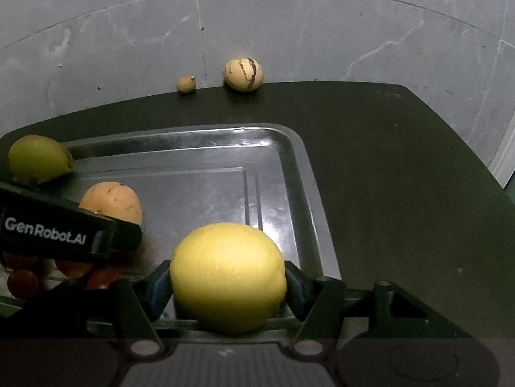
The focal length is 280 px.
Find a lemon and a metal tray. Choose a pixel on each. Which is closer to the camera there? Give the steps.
Lemon: at (227, 269), depth ~ 10.7 cm
Metal tray: at (192, 178), depth ~ 22.3 cm
Compare the depths: 10.7 < 22.3
Closer: lemon
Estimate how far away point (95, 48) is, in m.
0.285
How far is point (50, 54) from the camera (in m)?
0.274
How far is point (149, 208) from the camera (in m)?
0.202
